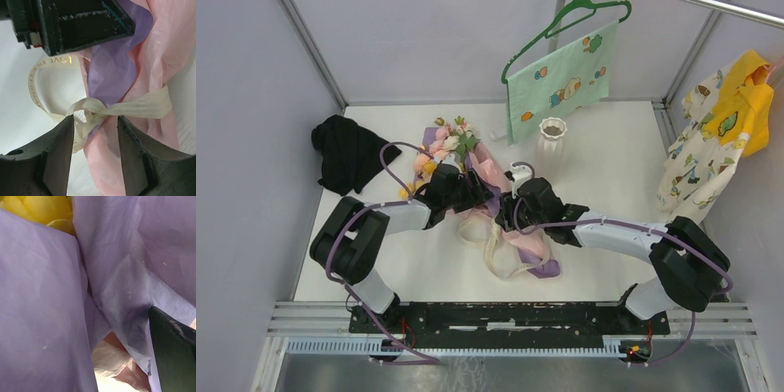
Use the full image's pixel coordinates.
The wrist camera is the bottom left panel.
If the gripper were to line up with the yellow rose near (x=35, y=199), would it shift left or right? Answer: Going by the photo, left.
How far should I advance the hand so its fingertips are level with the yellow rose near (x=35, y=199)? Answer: 2.1 centimetres ahead.
